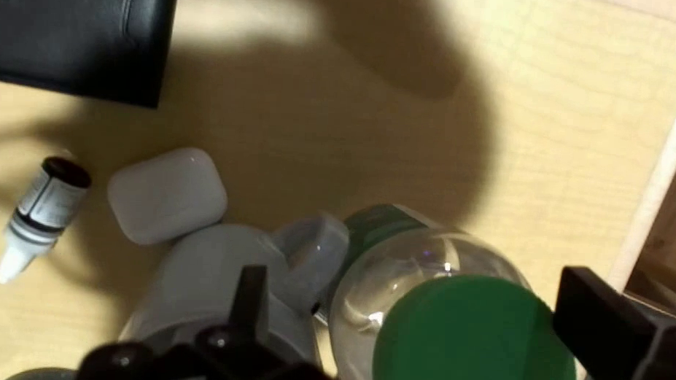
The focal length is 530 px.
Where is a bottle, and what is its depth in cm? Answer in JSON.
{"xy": [47, 208], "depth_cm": 26.5}
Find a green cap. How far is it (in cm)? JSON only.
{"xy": [468, 350], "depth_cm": 15.4}
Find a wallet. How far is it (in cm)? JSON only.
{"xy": [57, 25], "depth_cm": 23.9}
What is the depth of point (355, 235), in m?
0.254
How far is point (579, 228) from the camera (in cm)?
33.1
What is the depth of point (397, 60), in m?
0.286
